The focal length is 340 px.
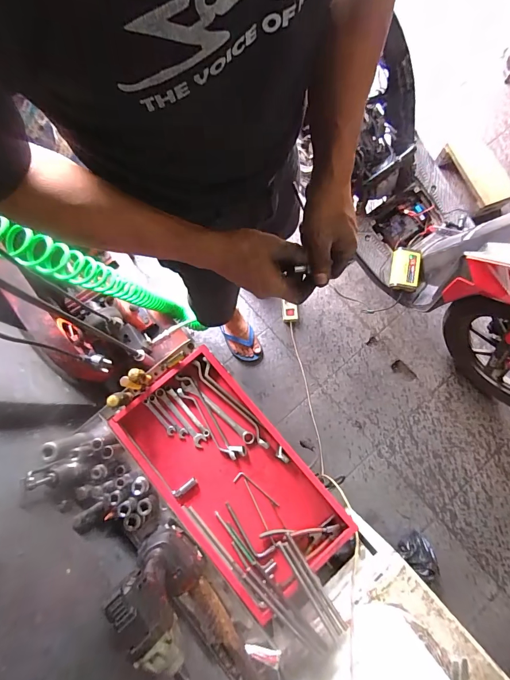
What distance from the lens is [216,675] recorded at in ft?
1.939

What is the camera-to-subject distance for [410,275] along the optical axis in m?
1.020

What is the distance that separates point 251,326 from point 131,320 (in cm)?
49.3

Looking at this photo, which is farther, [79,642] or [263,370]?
[263,370]

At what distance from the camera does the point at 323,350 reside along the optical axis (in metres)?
1.303

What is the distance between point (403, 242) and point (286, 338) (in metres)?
0.521

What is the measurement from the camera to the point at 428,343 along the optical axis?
1.312 metres

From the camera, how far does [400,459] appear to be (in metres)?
1.225

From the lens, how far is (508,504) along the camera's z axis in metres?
1.192

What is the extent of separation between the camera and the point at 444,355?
4.232ft

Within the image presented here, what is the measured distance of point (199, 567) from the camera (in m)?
0.636

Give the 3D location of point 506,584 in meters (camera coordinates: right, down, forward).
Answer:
(0.832, 0.809, 1.126)

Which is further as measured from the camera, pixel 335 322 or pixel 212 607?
pixel 335 322

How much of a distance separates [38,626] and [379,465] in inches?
42.87

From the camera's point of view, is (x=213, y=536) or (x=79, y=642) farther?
(x=213, y=536)

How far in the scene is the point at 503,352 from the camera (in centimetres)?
102.9

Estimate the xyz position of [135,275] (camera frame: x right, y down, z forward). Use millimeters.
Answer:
(-435, -233, 1236)

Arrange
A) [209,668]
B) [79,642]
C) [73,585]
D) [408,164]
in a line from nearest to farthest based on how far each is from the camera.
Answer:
[79,642], [73,585], [209,668], [408,164]

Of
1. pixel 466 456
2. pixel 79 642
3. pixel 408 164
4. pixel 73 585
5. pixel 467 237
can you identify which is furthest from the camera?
pixel 466 456

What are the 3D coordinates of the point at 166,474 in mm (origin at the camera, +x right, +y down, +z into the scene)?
(-187, 282, 716)

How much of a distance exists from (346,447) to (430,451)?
308 millimetres

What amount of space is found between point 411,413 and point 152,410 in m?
0.969

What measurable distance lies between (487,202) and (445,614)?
4.637ft
